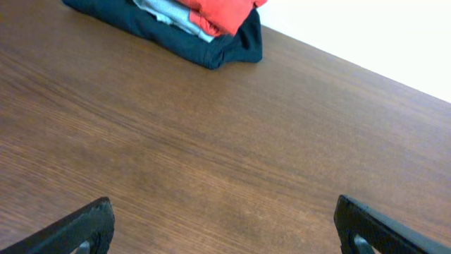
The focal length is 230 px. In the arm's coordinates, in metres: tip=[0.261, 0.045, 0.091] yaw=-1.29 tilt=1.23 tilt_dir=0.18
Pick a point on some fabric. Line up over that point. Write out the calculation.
Fabric: pixel (171, 13)
Where the gripper would land: below the picture
Gap right in the picture ≈ -0.067 m
Gap up in the picture ≈ 0.292 m
Picture right, in the arm's axes = (cos(yaw), sin(yaw)) = (cos(-1.29), sin(-1.29)) = (0.277, -0.961)
Picture up, in the arm's axes = (-sin(yaw), cos(yaw)) = (0.961, 0.277)
Move = gap right * picture right + gap up * picture up = -0.067 * (0.277, -0.961) + 0.292 * (0.961, 0.277) = (0.262, 0.145) m
New position = tip + move = (0.261, 0.045) + (0.262, 0.145) = (0.523, 0.190) m
Length of the move = sqrt(0.262^2 + 0.145^2) = 0.299 m
Lined up to begin with (within 0.02 m)? 0.299 >= 0.02, so no
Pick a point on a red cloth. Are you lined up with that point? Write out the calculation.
Red cloth: pixel (218, 15)
Where the gripper would land: below the picture
Gap right in the picture ≈ -0.005 m
Gap up in the picture ≈ 0.266 m
Picture right, in the arm's axes = (cos(yaw), sin(yaw)) = (cos(-1.29), sin(-1.29)) = (0.277, -0.961)
Picture up, in the arm's axes = (-sin(yaw), cos(yaw)) = (0.961, 0.277)
Move = gap right * picture right + gap up * picture up = -0.005 * (0.277, -0.961) + 0.266 * (0.961, 0.277) = (0.254, 0.078) m
New position = tip + move = (0.261, 0.045) + (0.254, 0.078) = (0.515, 0.123) m
Length of the move = sqrt(0.254^2 + 0.078^2) = 0.266 m
Lined up (within 0.02 m)? 0.266 >= 0.02, so no
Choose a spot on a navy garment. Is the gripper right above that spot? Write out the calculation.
Navy garment: pixel (229, 49)
Where the gripper would land: below the picture
Gap right in the picture ≈ 0.026 m
Gap up in the picture ≈ 0.291 m
Picture right, in the arm's axes = (cos(yaw), sin(yaw)) = (cos(-1.29), sin(-1.29)) = (0.277, -0.961)
Picture up, in the arm's axes = (-sin(yaw), cos(yaw)) = (0.961, 0.277)
Move = gap right * picture right + gap up * picture up = 0.026 * (0.277, -0.961) + 0.291 * (0.961, 0.277) = (0.287, 0.056) m
New position = tip + move = (0.261, 0.045) + (0.287, 0.056) = (0.548, 0.101) m
Length of the move = sqrt(0.287^2 + 0.056^2) = 0.292 m
Lined up (within 0.02 m)? 0.292 >= 0.02, so no
